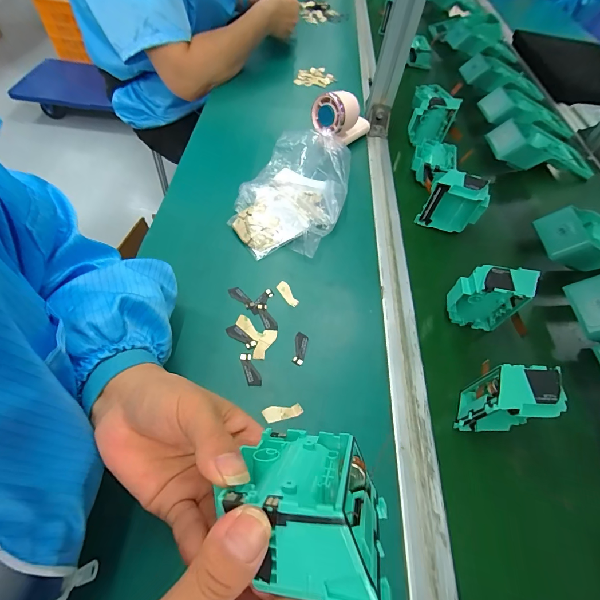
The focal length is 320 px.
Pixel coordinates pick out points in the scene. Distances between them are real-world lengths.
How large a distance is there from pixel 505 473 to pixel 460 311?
0.537 ft

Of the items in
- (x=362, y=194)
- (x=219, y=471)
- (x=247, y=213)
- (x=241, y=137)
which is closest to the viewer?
(x=219, y=471)

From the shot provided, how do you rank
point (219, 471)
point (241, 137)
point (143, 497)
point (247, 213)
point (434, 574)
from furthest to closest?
point (241, 137) > point (247, 213) > point (434, 574) > point (143, 497) > point (219, 471)

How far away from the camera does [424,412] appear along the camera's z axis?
319 millimetres

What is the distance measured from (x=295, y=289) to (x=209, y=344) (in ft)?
0.382

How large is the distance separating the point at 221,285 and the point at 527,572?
38.7cm

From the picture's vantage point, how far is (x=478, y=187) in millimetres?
426

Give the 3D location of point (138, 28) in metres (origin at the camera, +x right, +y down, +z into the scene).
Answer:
(-0.274, -0.461, 0.551)

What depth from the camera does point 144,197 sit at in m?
1.774

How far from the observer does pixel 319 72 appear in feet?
2.283

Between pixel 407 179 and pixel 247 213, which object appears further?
pixel 407 179

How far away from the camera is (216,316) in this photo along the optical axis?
35.6 centimetres

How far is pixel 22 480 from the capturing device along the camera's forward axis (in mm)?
161

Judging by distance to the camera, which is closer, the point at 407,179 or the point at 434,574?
the point at 434,574

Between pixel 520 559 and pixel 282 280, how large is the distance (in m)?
0.339

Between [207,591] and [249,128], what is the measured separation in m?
0.675

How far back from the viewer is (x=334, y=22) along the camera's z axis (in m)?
0.885

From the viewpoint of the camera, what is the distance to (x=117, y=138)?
1.700 metres

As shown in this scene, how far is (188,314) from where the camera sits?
351 millimetres

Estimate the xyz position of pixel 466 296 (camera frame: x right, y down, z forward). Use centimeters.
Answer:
(18.0, -0.4, 35.1)

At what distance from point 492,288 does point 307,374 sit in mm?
207

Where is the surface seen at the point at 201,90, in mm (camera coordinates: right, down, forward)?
(-187, -400, 618)
